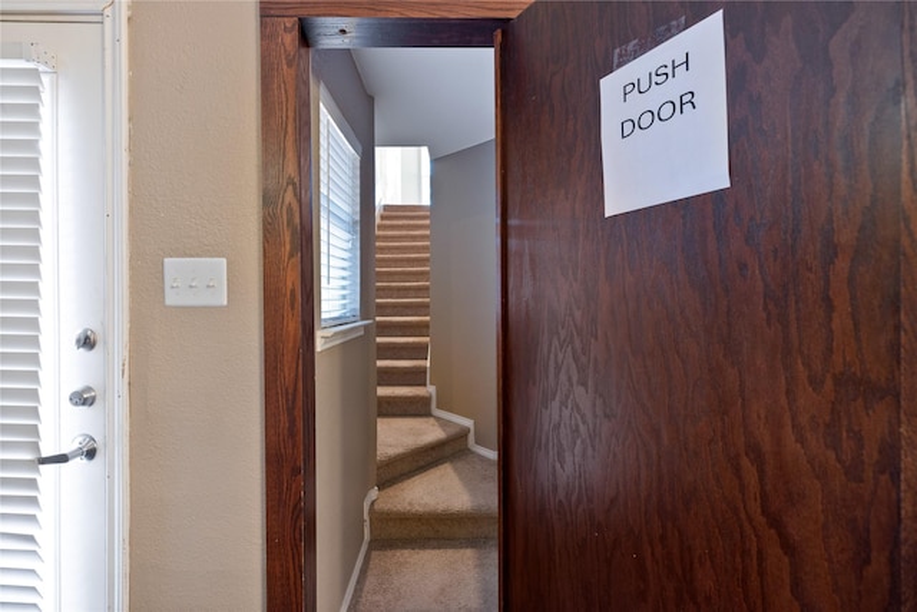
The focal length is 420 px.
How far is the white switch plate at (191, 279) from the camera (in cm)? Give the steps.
Edges: (163, 282), (227, 282)
Actual size ≈ 15.6 cm
Apparent size = 227 − 163 = 64 px
Depth = focal length × actual size ÷ apparent size = 420 × 15.6 ÷ 64 = 102.4 cm
